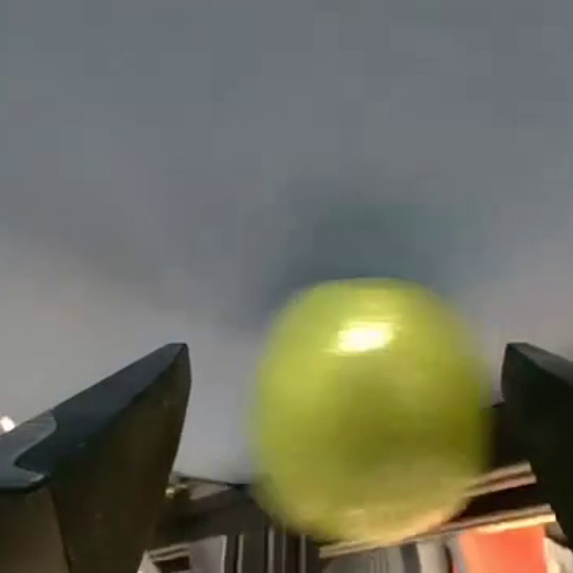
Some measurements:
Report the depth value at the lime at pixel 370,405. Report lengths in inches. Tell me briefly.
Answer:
3.8 inches, roughly.
